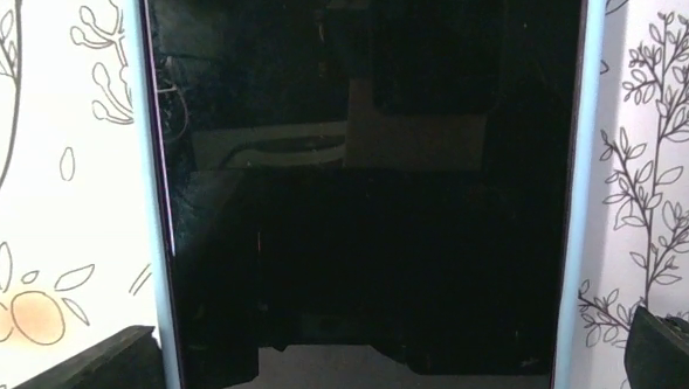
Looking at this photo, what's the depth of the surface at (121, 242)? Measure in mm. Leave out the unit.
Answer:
107
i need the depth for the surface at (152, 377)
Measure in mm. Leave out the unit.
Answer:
97
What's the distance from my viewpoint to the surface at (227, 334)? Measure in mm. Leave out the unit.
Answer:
109
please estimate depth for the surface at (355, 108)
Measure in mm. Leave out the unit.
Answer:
93
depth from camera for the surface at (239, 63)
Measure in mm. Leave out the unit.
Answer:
93
